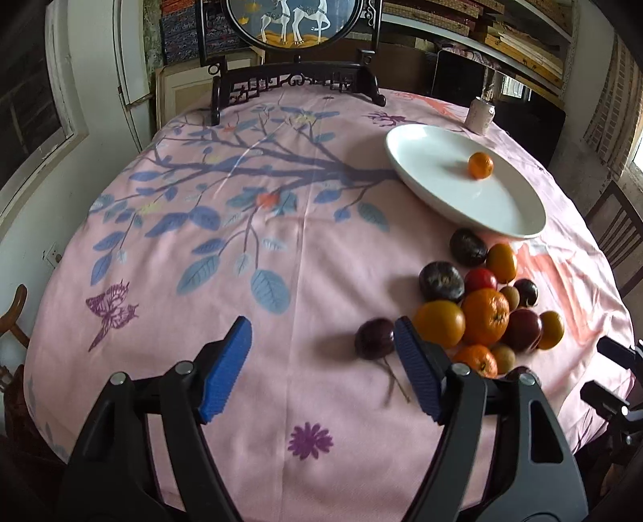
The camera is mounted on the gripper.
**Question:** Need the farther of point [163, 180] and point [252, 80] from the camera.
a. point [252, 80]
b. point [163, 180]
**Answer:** a

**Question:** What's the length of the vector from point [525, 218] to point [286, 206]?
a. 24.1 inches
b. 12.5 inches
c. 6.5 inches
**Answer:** b

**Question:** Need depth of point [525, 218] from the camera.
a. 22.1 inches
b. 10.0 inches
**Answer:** b

